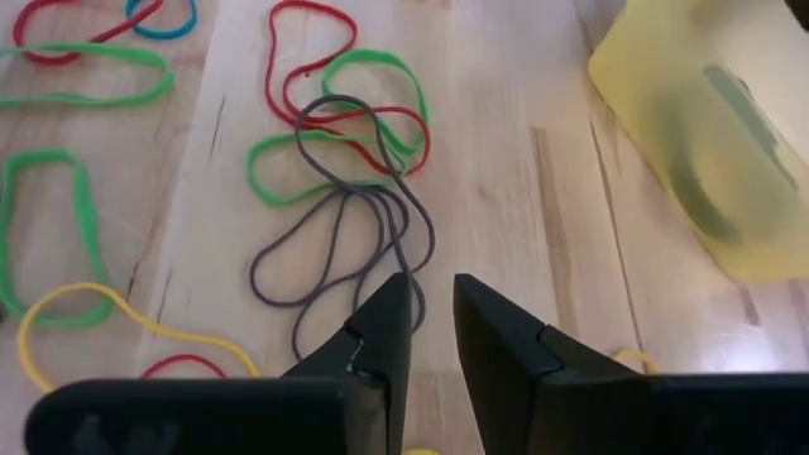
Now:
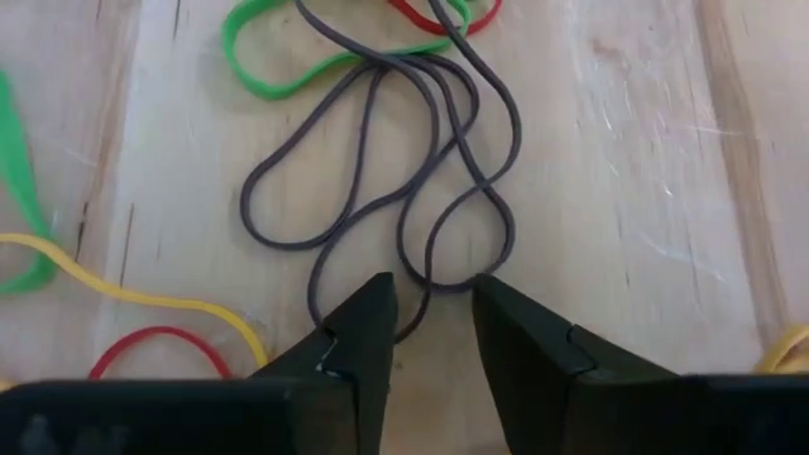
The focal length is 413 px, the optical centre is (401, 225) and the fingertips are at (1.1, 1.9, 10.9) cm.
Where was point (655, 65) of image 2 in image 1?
[514, 206]
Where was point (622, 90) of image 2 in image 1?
[495, 220]
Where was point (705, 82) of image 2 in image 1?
[542, 220]
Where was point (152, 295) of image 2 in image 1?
[180, 331]
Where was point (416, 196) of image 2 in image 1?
[366, 277]
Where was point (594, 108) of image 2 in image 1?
[478, 231]
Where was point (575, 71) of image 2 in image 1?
[468, 206]
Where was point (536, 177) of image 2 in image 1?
[441, 274]
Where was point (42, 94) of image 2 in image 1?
[112, 185]
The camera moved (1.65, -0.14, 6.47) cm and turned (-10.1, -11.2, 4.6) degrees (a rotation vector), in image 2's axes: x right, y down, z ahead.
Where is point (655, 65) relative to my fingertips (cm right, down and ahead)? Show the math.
In image 1: (514, 206)
Lens distortion: small
Corrected for the turn = (514, 206) rotated by (10.1, 11.2, -4.6) degrees = (606, 113)
Shift in x = 606 - 655 = -49 px
Pixels from centre = 606 - 401 = 205 px
Depth = (focal length × move right - pixels from centre × move ahead) / shift = (413 × 1.65 - 205 × 6.47) / (-49) = (681.45 - 1326.35) / (-49) = -644.9 / (-49) = 13.2 cm
Right of the camera = (x - centre x) × depth / focal length = (655 - 401) × 13.2 / 413 = 8.1 cm
Down from the camera = (y - centre y) × depth / focal length = (65 - 225) × 13.2 / 413 = -5.1 cm
From the fingertips = (right, down, depth) - fingertips = (8.1, -5.1, 13.2) - (1.1, 1.9, 10.9) = (7.0, -7.0, 2.3) cm
Would the fingertips close on that exact spot? no
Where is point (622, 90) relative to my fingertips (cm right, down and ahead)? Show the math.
In image 1: (495, 220)
Lens distortion: small
Corrected for the turn = (495, 220) rotated by (10.1, 11.2, -4.6) degrees = (584, 131)
Shift in y = 131 - 90 = 41 px
Pixels from centre = 131 - 225 = -94 px
Depth = (focal length × move down - pixels from centre × move ahead) / shift = (413 × (-0.14) - (-94) × 6.47) / 41 = (-57.82 - (-608.18)) / 41 = 550.36 / 41 = 13.4 cm
Right of the camera = (x - centre x) × depth / focal length = (622 - 401) × 13.4 / 413 = 7.2 cm
Down from the camera = (y - centre y) × depth / focal length = (90 - 225) × 13.4 / 413 = -4.4 cm
From the fingertips = (right, down, depth) - fingertips = (7.2, -4.4, 13.4) - (1.1, 1.9, 10.9) = (6.1, -6.3, 2.5) cm
Would the fingertips close on that exact spot? no
